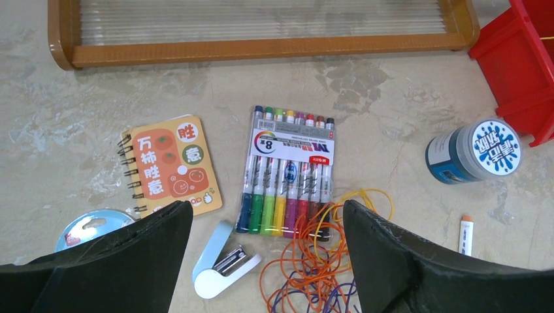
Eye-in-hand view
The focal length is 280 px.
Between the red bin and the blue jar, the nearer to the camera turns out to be the blue jar.
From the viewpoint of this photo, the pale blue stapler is 27 centimetres away.
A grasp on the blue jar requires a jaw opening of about 6 centimetres.
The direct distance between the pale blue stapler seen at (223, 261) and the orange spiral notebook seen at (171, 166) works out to 11 centimetres.
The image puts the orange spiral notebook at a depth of 29 centimetres.
